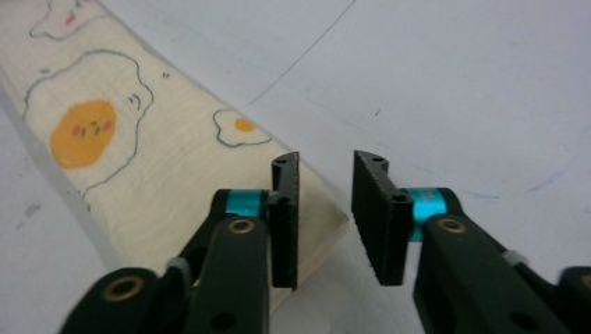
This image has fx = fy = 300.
(1) Judging by depth only, is the spot at pixel (293, 121) nearer to the viewer than the spot at pixel (176, 187)? Yes or no?
Solution: no
(2) What depth would a depth sensor at the camera report for the spot at pixel (89, 164)? In cm, please.
Solution: about 13.1 cm
(3) what's the real distance the spot at pixel (176, 187) to the spot at pixel (89, 164)
In cm, please.
Solution: about 4.7 cm
(4) Distance of the spot at pixel (581, 219) from the lens? In cm, please.
Solution: about 11.3 cm
(5) please estimate depth for the spot at pixel (184, 81)
In cm, please.
Solution: about 14.3 cm
